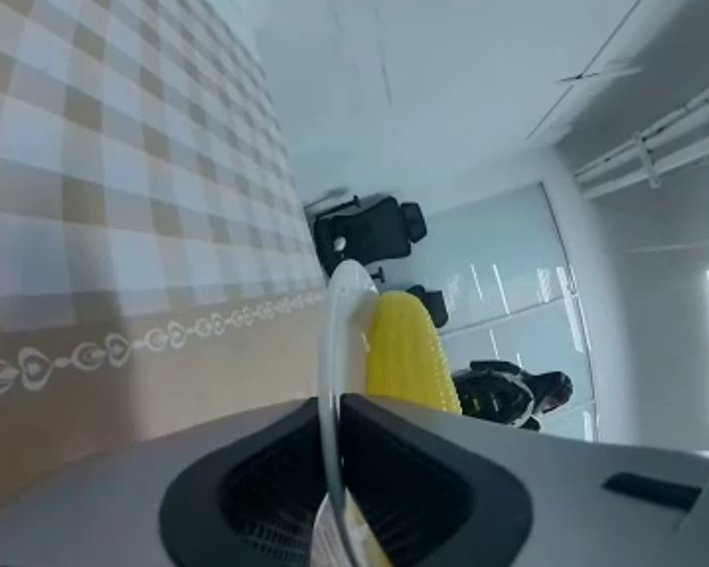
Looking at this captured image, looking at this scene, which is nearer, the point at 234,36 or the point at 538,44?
the point at 234,36

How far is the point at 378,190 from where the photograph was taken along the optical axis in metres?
2.14

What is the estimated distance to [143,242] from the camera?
0.560 feet

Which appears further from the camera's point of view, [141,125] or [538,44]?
[538,44]

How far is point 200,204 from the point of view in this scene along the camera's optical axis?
246 mm

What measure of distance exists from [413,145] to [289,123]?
0.80 m

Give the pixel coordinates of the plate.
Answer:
(332, 370)

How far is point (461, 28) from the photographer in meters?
0.78

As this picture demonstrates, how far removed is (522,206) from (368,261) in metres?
1.48

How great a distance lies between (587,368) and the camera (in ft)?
8.04

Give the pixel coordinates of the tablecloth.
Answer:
(28, 151)

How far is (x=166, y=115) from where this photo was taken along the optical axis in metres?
0.22

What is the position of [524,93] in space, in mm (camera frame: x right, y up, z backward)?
(928, 992, -1310)

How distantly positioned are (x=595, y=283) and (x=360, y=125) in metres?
2.58

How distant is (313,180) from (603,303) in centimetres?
277.4

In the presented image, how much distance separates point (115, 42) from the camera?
160 mm

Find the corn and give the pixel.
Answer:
(403, 348)

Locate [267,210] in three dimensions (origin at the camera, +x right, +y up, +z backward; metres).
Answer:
(-0.122, 0.102, -0.398)

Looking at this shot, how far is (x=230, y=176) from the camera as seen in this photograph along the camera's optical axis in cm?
31.8
